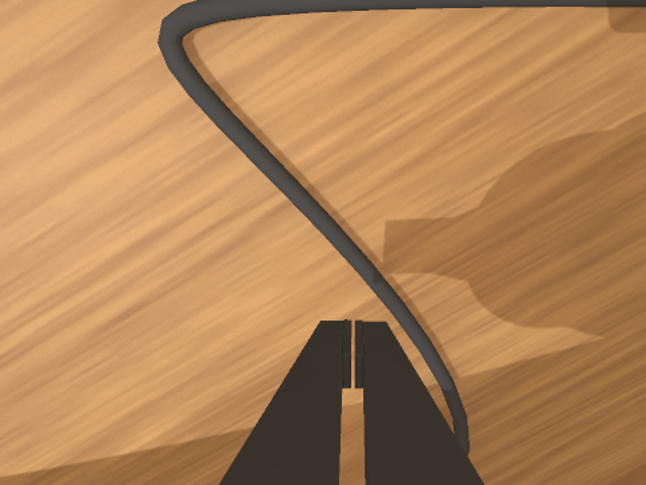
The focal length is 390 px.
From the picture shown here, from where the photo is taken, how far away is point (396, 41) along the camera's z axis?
120mm

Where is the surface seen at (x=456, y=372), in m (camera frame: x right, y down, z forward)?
(0.058, 0.055, 0.164)

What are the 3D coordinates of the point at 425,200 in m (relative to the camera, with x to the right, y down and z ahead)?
(0.037, -0.015, 0.137)

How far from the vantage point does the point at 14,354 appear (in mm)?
151

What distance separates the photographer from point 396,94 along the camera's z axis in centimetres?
12.5

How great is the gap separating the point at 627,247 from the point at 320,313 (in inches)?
4.90

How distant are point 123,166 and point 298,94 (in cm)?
5.9

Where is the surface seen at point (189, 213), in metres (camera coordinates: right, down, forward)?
(-0.044, -0.010, 0.136)

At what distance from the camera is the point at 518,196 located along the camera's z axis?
138mm

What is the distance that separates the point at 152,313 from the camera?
14.8 centimetres

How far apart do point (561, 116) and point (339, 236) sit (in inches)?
3.42

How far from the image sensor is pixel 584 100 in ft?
0.418

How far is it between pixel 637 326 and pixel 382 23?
16.3cm

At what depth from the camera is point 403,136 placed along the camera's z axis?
5.10 inches

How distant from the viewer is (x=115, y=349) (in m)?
0.153

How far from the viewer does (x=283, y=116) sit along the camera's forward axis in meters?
0.126
